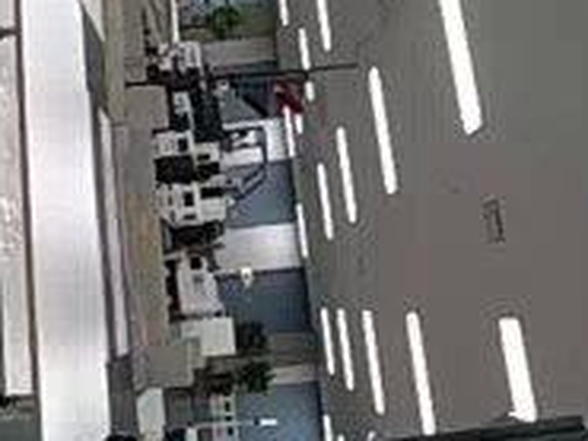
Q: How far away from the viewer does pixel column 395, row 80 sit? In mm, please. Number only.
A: 6065
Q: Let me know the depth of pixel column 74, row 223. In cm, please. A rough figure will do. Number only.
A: 157
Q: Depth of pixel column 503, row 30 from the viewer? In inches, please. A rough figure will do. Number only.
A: 153
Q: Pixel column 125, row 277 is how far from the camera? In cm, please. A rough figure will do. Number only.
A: 667
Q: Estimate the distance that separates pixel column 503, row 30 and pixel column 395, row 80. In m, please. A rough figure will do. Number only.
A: 2.21
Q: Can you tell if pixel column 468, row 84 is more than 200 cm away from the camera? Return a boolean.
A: true
